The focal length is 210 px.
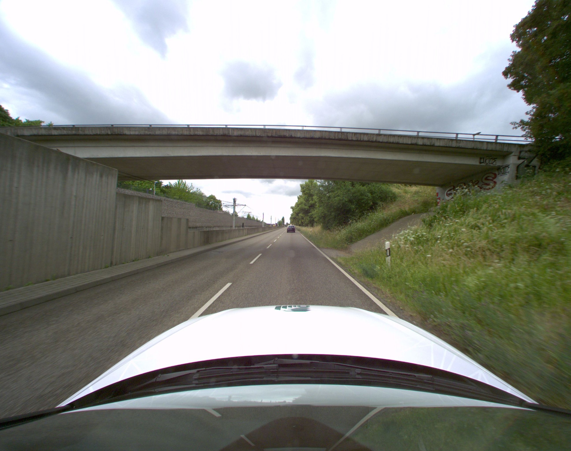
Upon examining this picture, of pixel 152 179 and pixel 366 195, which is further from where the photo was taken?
pixel 366 195

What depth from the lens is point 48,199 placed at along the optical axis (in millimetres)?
5324

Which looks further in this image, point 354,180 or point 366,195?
point 366,195

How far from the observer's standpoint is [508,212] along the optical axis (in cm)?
629

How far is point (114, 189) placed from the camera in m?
7.31

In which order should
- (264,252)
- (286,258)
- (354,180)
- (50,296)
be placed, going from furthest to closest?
(354,180) → (264,252) → (286,258) → (50,296)

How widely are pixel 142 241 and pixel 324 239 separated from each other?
13162 millimetres

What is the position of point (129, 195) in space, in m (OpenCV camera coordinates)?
(-5.98, -1.05, 7.98)

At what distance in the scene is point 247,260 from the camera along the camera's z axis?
9334 mm

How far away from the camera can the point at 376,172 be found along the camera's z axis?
518 inches

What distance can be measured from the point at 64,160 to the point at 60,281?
123 inches

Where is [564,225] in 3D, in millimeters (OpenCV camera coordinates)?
(5384, 30, 4185)

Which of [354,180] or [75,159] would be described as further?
[354,180]

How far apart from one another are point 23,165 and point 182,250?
753cm

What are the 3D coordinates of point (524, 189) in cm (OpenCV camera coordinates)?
(843, -122, 767)

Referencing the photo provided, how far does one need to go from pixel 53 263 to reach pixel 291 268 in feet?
21.3

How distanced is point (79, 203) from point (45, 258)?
5.35ft

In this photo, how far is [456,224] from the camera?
6.61m

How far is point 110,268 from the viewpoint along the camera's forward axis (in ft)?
22.6

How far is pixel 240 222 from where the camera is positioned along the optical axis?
215ft

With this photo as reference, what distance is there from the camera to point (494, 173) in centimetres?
1106

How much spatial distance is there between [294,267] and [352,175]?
8.95 metres

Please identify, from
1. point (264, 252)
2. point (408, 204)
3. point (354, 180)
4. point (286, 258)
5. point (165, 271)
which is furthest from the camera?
point (408, 204)
